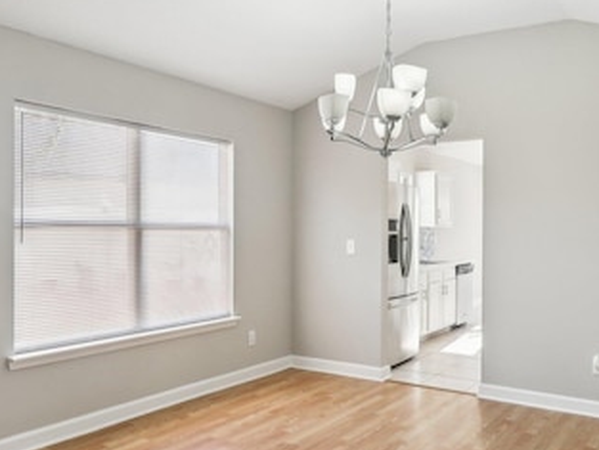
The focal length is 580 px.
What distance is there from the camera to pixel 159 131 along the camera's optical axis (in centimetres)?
441

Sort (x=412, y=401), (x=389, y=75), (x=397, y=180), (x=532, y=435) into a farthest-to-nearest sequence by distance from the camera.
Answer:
1. (x=397, y=180)
2. (x=412, y=401)
3. (x=532, y=435)
4. (x=389, y=75)

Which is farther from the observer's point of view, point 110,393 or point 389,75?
point 110,393

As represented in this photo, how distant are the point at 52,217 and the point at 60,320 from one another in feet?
2.15

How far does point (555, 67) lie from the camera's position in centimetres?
429

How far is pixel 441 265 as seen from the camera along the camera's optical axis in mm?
6869

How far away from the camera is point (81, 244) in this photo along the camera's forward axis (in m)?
3.88

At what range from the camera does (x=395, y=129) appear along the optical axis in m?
2.98

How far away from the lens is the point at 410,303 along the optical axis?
5.71 m

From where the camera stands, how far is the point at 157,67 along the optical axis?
169 inches

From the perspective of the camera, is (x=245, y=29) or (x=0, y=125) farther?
(x=245, y=29)

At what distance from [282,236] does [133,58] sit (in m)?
2.16

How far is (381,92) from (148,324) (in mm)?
2573

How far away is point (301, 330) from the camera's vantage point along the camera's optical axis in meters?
5.63

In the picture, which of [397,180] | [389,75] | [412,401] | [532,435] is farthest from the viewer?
[397,180]

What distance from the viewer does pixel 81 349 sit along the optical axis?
3784 mm

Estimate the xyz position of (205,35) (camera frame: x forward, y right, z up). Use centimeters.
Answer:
(401, -63, 129)

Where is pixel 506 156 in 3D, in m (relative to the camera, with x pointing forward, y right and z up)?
(4.49, 1.63, 0.54)

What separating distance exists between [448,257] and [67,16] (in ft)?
19.1

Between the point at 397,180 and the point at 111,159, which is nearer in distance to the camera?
the point at 111,159

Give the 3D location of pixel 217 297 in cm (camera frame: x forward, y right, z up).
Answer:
(495, -68, -61)

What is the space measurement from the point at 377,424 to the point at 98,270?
2164mm

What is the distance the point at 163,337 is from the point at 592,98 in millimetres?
3593
